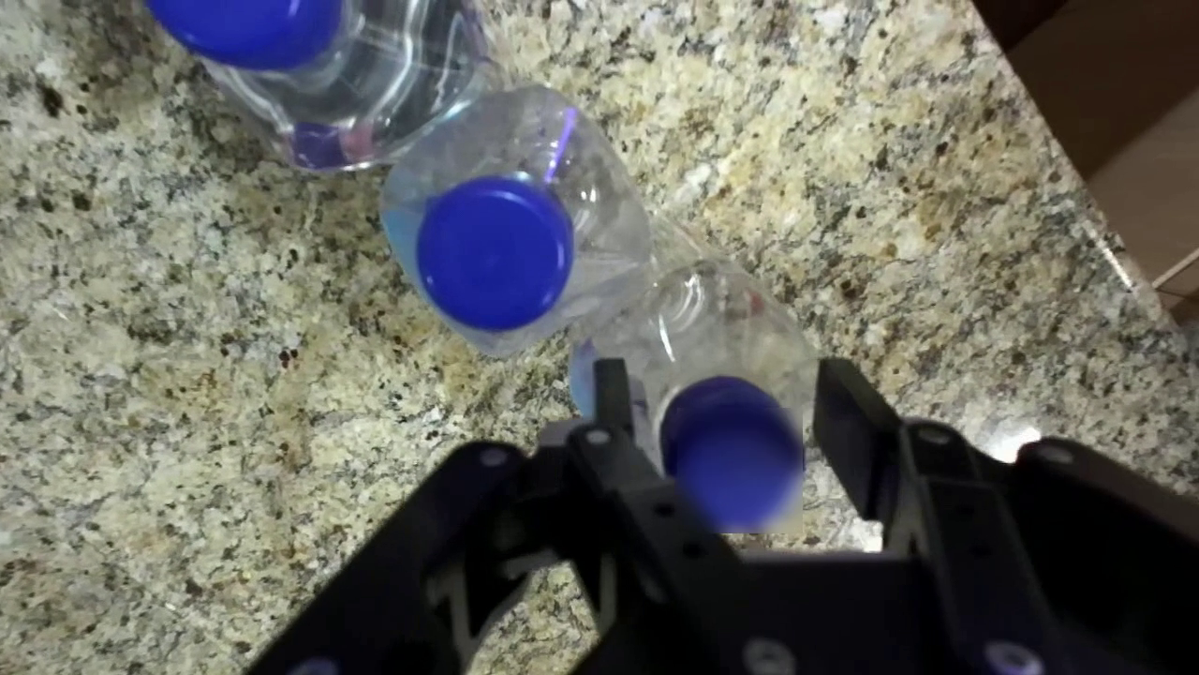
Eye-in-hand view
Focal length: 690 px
Set the gripper width for the blue cap at 497,235: how wide is it? Round it. -> 0.03 m
How far is the blue cap at 497,235 to the bottle at 343,73? Round it. -> 0.05 m
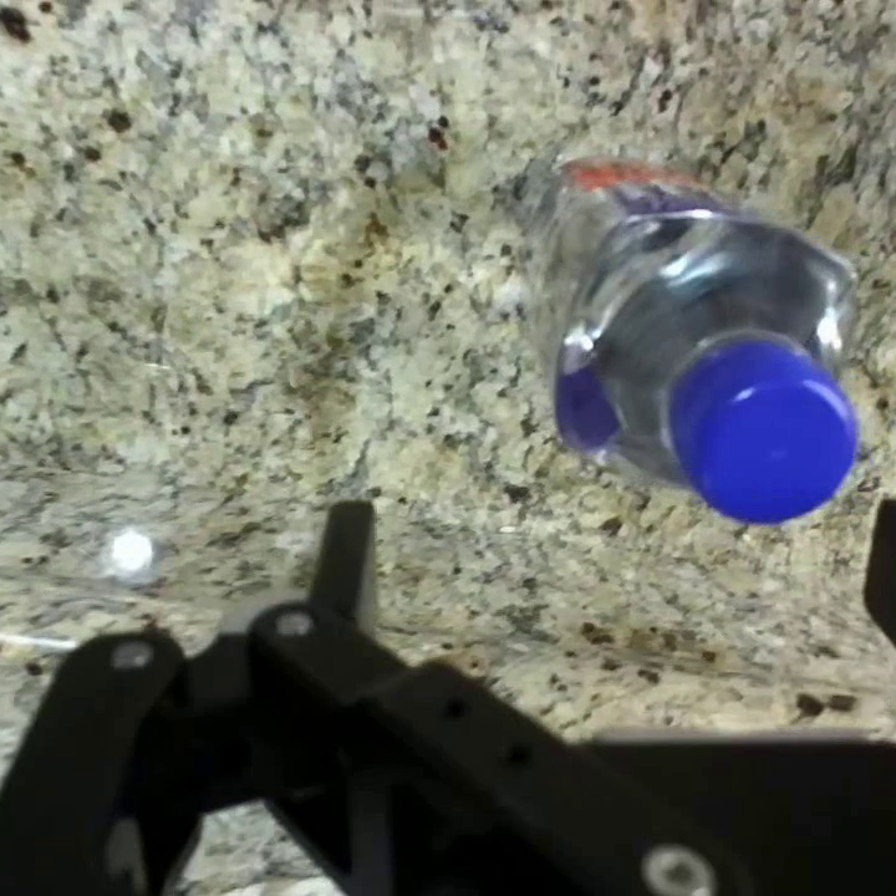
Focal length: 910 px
How far is the blue cap at 759,408 to the bottle at 687,296? Round it. -> 0.04 m
